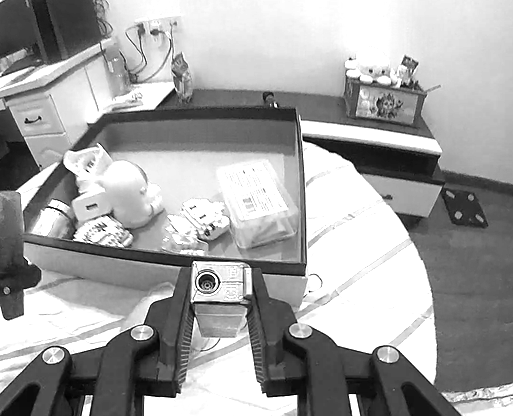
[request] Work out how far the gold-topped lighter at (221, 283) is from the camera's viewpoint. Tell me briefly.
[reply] That's 3.6 inches.
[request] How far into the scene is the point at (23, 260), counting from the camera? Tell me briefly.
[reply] 6.5 inches, roughly.
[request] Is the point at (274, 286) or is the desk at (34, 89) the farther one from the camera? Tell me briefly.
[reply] The desk at (34, 89) is further away.
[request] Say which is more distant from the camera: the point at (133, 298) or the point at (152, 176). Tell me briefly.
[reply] It's the point at (152, 176).
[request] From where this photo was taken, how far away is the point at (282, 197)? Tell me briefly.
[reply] Somewhere near 10.6 inches.
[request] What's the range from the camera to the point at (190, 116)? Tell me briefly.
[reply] Looks like 14.5 inches.
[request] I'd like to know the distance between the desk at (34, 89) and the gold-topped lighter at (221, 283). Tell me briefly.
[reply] The distance is about 47.9 inches.
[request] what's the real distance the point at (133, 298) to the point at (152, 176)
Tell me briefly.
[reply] Best guess: 6.6 inches.
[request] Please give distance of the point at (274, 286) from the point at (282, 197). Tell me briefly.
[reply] approx 3.6 inches
